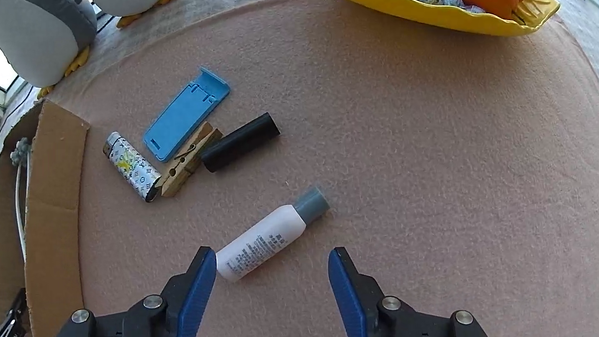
**If the patterned lighter and the grey cap near (312, 205) swapped places, would the patterned lighter end up farther right in the picture?
A: no
B: yes**
B: yes

**For someone facing the lens head-on, which arm, right or left, would have to reach across their body to touch the wooden clothespin?
A: left
B: right**
A: left

**If the camera image is displayed rotated a half-turn, which side, right or left, would the patterned lighter be on relative to the grey cap near (312, 205)?
A: left
B: right**
B: right

**Bucketing x into two bins where bin 0 is the right half, which does the part of the yellow bowl near (416, 8) fall in, column 0 or column 1?
A: column 0
B: column 1**
A: column 0

